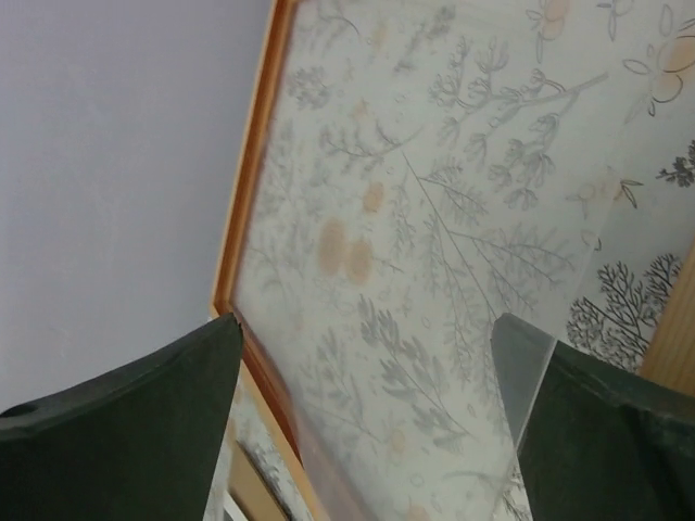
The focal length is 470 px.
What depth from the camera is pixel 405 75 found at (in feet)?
0.87

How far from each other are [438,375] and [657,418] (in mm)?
151

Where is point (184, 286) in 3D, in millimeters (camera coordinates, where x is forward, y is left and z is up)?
(599, 205, -32)

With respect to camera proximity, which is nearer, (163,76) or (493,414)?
(493,414)

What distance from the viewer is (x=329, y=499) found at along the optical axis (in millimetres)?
260

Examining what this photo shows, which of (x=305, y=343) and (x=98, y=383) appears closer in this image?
(x=98, y=383)

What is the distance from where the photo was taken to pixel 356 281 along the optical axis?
283 millimetres

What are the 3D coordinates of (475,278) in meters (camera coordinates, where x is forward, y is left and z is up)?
(0.199, -0.055, -0.008)

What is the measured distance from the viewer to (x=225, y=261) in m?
0.49

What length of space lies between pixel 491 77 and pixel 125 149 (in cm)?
43.3

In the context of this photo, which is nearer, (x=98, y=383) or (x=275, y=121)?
(x=98, y=383)

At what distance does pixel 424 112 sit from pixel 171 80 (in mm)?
363

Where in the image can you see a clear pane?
(392, 239)

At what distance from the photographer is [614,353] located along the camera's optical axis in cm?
14.3

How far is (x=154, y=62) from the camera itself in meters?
0.49

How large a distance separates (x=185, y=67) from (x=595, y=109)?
18.04 inches

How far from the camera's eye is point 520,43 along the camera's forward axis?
0.632ft

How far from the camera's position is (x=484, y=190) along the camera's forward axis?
20.0 centimetres
